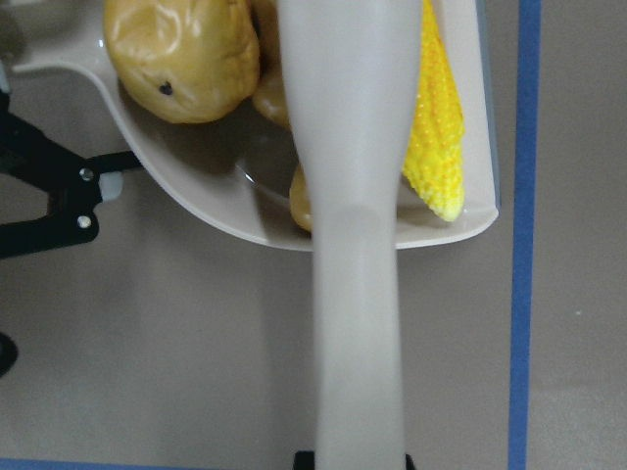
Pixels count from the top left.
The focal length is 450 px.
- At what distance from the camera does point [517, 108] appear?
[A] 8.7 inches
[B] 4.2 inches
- A
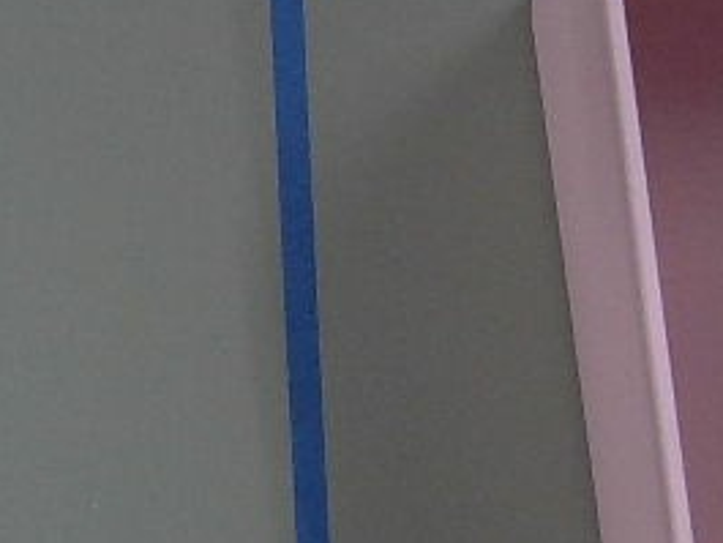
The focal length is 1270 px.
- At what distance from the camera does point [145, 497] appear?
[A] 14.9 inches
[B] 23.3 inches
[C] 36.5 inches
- A
